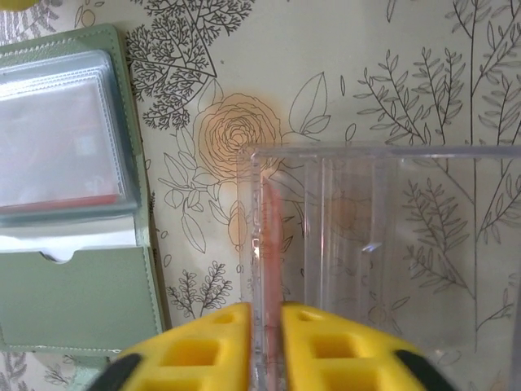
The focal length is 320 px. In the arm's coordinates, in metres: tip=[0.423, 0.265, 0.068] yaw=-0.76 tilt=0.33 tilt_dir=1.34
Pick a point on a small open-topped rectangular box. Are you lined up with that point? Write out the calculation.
Small open-topped rectangular box: at (365, 243)
Going straight down, the gripper lands at: (284, 257)
Error right in the picture: about 0.034 m
Error up in the picture: about 0.008 m
Picture right, in the arm's axes = (cos(yaw), sin(yaw)) = (cos(-0.76), sin(-0.76)) = (0.725, -0.689)
Picture up, in the arm's axes = (-sin(yaw), cos(yaw)) = (0.689, 0.725)
Move = error right * picture right + error up * picture up = 0.034 * (0.725, -0.689) + 0.008 * (0.689, 0.725) = (0.030, -0.018) m
Goal = tip + move = (0.423, 0.265) + (0.030, -0.018) = (0.453, 0.247) m
Length of the move = sqrt(0.030^2 + (-0.018)^2) = 0.035 m
Lined up (within 0.02 m)? 0.035 >= 0.02, so no
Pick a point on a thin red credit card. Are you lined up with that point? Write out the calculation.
Thin red credit card: at (272, 215)
Going straight down, the gripper lands at: (284, 257)
Error right in the picture: about -0.004 m
Error up in the picture: about 0.021 m
Picture right, in the arm's axes = (cos(yaw), sin(yaw)) = (cos(-0.76), sin(-0.76)) = (0.725, -0.689)
Picture up, in the arm's axes = (-sin(yaw), cos(yaw)) = (0.689, 0.725)
Move = error right * picture right + error up * picture up = -0.004 * (0.725, -0.689) + 0.021 * (0.689, 0.725) = (0.012, 0.018) m
Goal = tip + move = (0.423, 0.265) + (0.012, 0.018) = (0.435, 0.283) m
Length of the move = sqrt(0.012^2 + 0.018^2) = 0.022 m
Lined up (within 0.02 m)? 0.022 >= 0.02, so no
